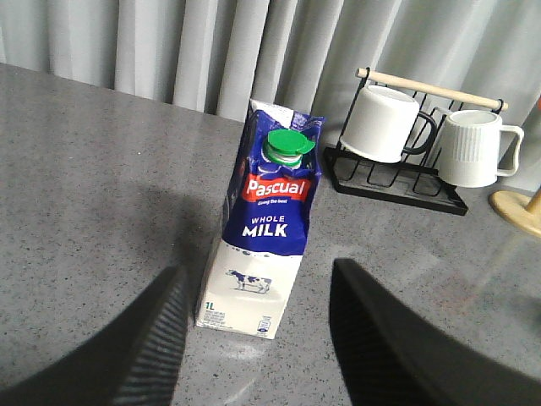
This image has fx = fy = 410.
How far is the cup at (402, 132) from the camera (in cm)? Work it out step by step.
Real size ≈ 12.8 cm
Opposite edges: (351, 112), (431, 144)
Size in the image = sqrt((431 - 351)^2 + (144 - 112)^2) = 86 px
Depth = focal length * real size / size in the image = 410 * 12.8 / 86 = 61.0 cm
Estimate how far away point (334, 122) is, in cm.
80.0
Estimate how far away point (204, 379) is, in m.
0.340
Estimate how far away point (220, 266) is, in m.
0.336
